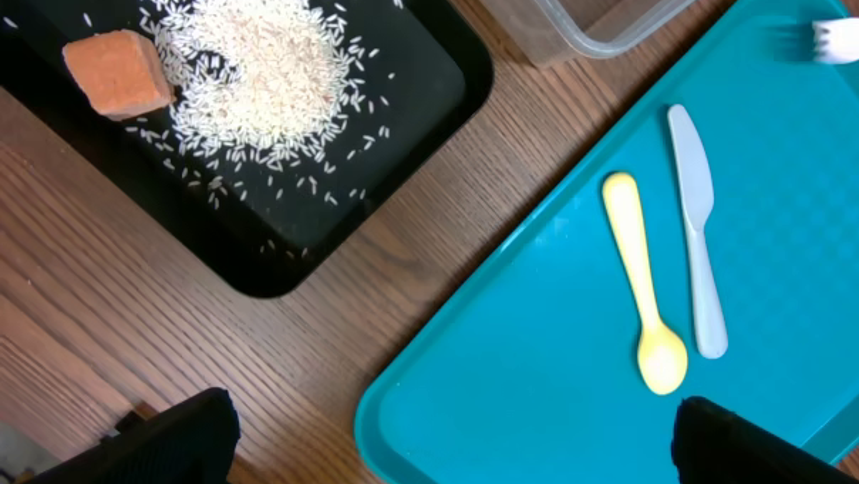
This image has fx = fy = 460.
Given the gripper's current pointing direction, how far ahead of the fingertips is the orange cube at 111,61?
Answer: 18.0 cm
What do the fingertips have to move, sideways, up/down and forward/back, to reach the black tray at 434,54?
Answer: left: 1.3 cm, up: 5.6 cm and forward: 22.3 cm
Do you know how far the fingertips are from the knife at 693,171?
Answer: 26.6 cm
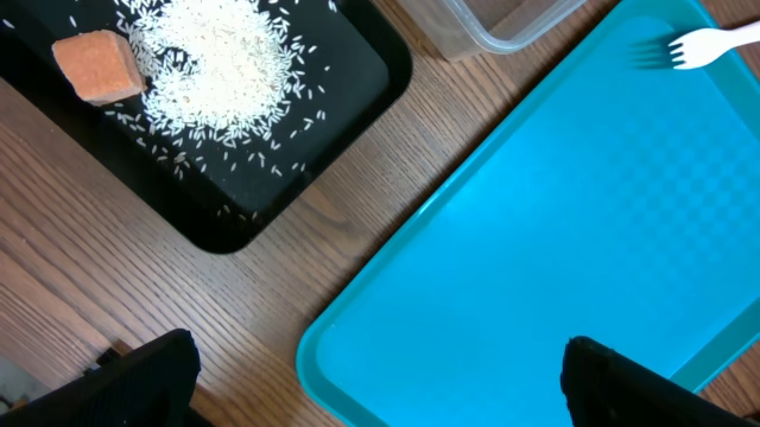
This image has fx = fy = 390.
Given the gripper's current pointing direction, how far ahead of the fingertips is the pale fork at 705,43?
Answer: 22.7 cm
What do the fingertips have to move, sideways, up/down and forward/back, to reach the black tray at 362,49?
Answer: left: 1.3 cm, up: 5.8 cm and forward: 22.3 cm
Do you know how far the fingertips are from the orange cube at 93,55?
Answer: 25.8 cm
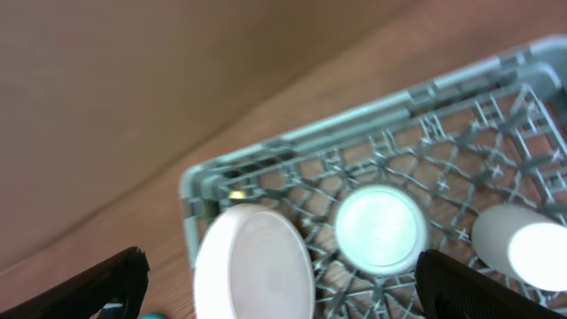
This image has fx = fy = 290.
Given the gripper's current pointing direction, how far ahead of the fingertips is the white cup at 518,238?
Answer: 12.8 cm
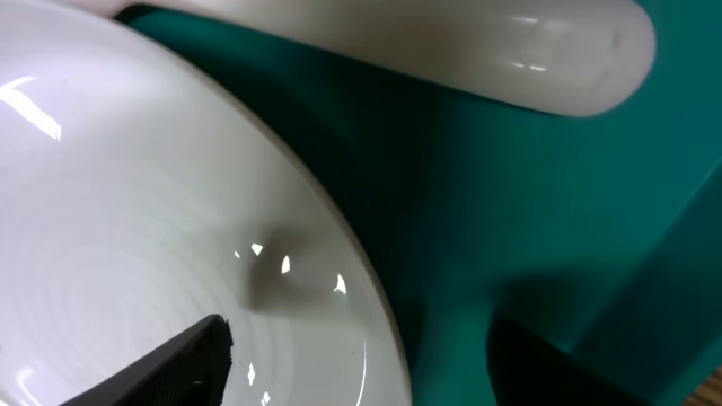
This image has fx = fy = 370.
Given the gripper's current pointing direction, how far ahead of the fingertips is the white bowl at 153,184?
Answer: 1.9 cm
